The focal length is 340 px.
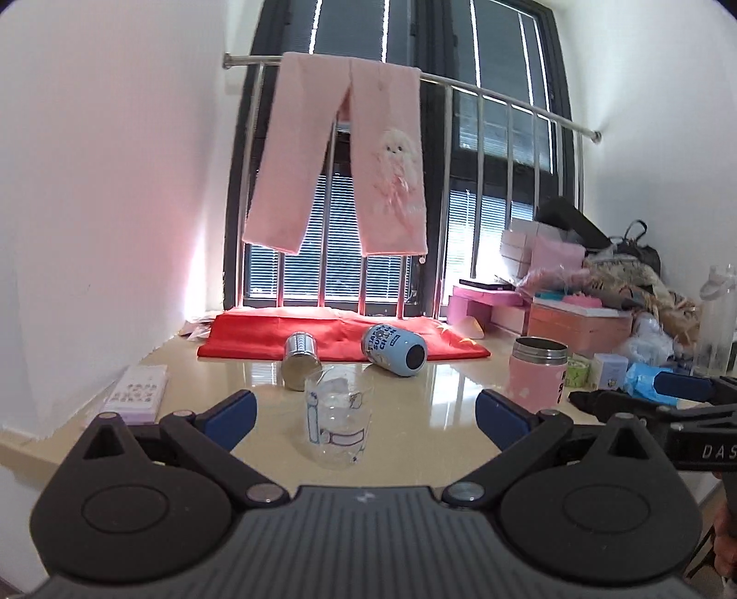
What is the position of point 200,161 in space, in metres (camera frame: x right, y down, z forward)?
(-0.486, -0.437, 0.870)

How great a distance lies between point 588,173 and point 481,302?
0.94 m

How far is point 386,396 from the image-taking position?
52.9 cm

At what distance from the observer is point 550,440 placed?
7.6 centimetres

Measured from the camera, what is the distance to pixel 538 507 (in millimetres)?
50

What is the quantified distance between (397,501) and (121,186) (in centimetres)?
61.9

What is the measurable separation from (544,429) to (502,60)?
5.610 feet

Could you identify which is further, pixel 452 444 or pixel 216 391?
pixel 216 391

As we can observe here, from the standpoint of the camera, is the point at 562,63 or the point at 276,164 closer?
the point at 276,164

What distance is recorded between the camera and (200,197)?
0.93 m

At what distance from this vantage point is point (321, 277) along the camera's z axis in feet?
3.56

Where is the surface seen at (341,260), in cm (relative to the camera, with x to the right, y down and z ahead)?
(-7.7, -15.7, 111.7)

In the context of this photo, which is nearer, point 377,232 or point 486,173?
point 377,232

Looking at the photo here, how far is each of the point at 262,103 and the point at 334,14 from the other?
580mm

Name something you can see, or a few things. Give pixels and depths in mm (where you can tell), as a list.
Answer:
- sticker sheet (136, 392): 427 mm
- blue cup (393, 350): 604 mm
- steel cup (301, 358): 520 mm
- clear glass cup (337, 417)
- beige table (438, 415): 468 mm
- pink cup (538, 379): 390 mm

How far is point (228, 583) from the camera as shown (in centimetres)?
3.5

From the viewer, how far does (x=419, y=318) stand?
1.15 metres

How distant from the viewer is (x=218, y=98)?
2.979 feet
